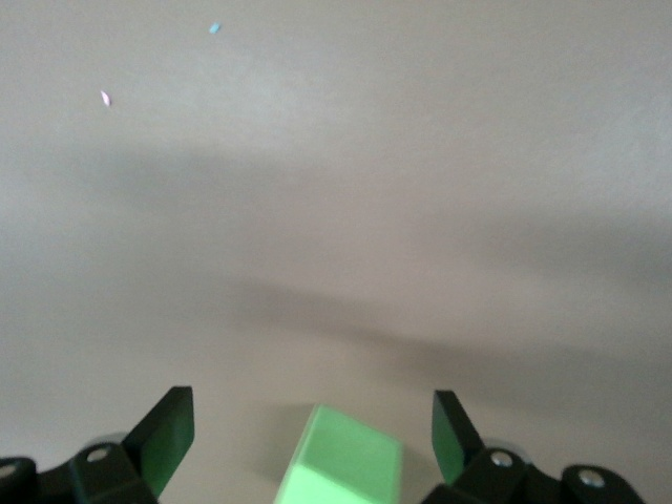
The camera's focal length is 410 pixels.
**Question:** dist the surface at (586, 230) to the surface at (299, 361)?
**Answer:** about 0.19 metres

**Question:** dist the surface at (404, 468) to the surface at (503, 206)?
**Answer:** about 0.19 metres

**Question:** dist the surface at (288, 250) to the surface at (596, 284)?
**Answer:** about 0.18 metres

**Question:** What distance separates the surface at (288, 250) from the camera?
**Answer:** about 0.26 metres

**Question:** ok so the surface at (503, 206) and the surface at (404, 468), which one is further away from the camera in this shot
**Answer:** the surface at (404, 468)

**Question:** In this picture, how far from the camera is the surface at (299, 361)?
**Answer:** about 0.28 metres

**Question:** Guess how far the surface at (306, 474) is from the lens.
**Answer:** about 0.22 metres

